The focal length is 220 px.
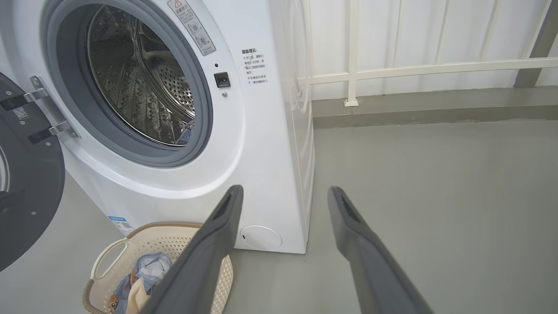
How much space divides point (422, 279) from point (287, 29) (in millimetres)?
557

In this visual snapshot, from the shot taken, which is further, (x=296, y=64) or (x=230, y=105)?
(x=296, y=64)

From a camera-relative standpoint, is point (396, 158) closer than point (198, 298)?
No

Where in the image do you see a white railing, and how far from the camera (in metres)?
(392, 70), 0.964 metres

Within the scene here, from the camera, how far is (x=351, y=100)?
1.052m

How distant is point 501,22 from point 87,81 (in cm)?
144.2

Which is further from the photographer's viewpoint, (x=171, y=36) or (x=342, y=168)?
(x=342, y=168)

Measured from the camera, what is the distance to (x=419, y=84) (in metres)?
1.071

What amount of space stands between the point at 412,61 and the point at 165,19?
1.046 meters

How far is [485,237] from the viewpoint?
0.493 metres

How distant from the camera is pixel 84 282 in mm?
579

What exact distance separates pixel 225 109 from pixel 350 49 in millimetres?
797

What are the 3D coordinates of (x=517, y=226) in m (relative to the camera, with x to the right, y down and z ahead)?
(0.584, 0.169, 0.497)

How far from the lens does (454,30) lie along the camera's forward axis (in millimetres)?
871

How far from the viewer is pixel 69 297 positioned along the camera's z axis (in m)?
0.547

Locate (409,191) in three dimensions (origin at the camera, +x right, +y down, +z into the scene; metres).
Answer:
(0.402, 0.106, 0.656)

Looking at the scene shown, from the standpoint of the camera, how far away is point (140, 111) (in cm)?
61.3

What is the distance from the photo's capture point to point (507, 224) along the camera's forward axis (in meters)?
0.507
